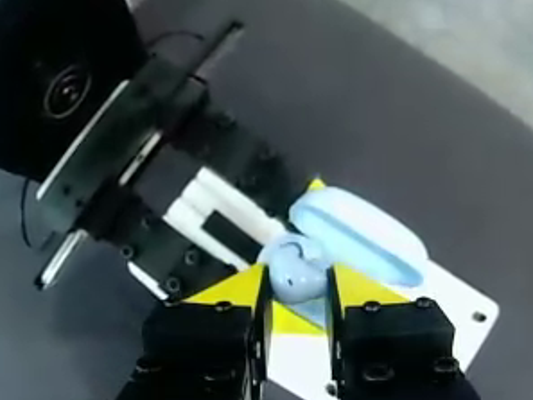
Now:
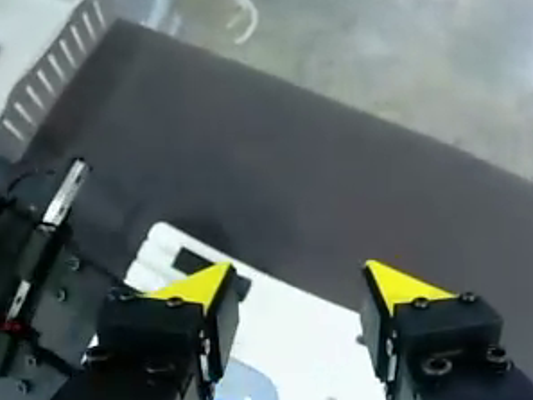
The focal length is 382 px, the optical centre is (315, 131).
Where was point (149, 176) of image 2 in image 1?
[232, 88]
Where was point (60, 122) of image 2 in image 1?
[142, 23]
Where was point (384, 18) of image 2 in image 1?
out of view
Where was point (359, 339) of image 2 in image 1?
[408, 280]
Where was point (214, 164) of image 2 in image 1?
[299, 87]
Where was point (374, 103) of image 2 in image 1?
hidden
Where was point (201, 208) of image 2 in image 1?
[280, 127]
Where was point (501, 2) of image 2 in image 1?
out of view
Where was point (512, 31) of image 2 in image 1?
out of view
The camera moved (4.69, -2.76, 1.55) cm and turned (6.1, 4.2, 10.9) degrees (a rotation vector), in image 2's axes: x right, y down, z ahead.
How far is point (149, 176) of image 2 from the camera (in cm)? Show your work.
In image 1: (232, 88)
Lens distortion: too large to triangulate
Depth by eye: about 32.3 cm
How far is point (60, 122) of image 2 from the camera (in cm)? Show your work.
In image 1: (142, 23)
Lens distortion: too large to triangulate
Depth by eye: about 33.2 cm
